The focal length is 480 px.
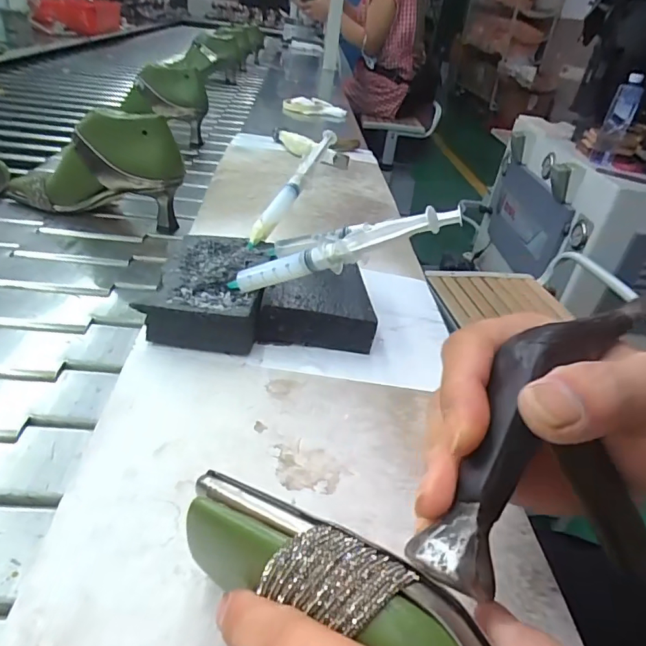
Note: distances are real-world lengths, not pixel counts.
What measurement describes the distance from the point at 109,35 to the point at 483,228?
1846 millimetres

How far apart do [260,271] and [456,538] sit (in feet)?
0.77

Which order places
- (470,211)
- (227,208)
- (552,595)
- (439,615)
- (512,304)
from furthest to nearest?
(470,211), (512,304), (227,208), (552,595), (439,615)

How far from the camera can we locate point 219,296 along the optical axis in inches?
14.32

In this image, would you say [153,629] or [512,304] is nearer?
[153,629]

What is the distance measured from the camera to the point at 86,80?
1.48 m

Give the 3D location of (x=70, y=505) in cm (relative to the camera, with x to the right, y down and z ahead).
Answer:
(-12.7, 9.2, 24.4)

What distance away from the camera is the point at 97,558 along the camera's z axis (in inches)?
8.73

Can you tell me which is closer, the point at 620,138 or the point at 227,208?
the point at 227,208

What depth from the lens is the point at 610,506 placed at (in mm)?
208

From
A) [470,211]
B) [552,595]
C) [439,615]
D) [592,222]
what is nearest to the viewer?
[439,615]

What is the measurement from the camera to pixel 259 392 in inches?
12.78

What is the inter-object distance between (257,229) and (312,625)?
0.34 m

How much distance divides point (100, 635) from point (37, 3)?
7.585 feet

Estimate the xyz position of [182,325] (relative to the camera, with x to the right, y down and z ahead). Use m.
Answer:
(-0.099, 0.002, 0.340)

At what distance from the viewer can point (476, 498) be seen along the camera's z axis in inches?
6.40

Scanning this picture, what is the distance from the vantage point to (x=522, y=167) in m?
1.69

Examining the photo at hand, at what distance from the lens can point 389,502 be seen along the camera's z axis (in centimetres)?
26.7

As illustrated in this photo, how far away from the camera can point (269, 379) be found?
336mm

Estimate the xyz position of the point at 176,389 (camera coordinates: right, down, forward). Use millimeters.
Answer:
(-96, 44, 316)

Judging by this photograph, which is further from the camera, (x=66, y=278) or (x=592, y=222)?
(x=592, y=222)

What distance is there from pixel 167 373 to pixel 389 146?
83.73 inches

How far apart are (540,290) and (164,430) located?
1.05m
